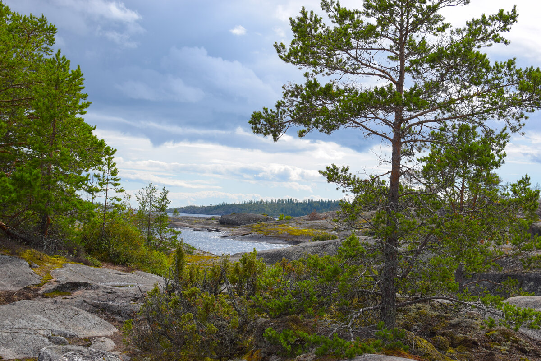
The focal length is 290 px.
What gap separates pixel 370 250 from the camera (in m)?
6.99

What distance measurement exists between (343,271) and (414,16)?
22.0 feet

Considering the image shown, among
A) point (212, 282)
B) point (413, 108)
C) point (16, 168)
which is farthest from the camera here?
point (16, 168)

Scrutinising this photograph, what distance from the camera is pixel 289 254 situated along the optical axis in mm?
19500

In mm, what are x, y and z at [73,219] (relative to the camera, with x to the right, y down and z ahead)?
(-10032, 1983, 14938)

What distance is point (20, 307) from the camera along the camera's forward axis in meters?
7.55

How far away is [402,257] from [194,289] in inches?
205

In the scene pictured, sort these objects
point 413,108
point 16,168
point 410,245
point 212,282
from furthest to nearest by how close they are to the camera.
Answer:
point 16,168 → point 212,282 → point 410,245 → point 413,108

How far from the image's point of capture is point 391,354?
5500 millimetres

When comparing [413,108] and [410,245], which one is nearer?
[413,108]

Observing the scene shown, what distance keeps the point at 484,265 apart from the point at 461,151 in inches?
229

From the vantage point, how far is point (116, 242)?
1844 centimetres

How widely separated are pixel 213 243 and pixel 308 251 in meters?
41.0

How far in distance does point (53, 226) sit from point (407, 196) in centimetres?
1696

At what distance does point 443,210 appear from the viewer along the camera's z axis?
7426 millimetres

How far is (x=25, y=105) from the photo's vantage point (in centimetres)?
1521

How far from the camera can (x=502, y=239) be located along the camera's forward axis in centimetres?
815

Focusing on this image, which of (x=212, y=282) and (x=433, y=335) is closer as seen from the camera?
(x=433, y=335)

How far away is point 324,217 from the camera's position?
8.28 metres

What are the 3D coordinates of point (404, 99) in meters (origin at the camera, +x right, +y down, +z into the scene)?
(2.96, -1.79, 6.49)

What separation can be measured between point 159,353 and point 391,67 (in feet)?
30.4

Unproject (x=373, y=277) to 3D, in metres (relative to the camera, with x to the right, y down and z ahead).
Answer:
(2.78, 2.62, 7.92)
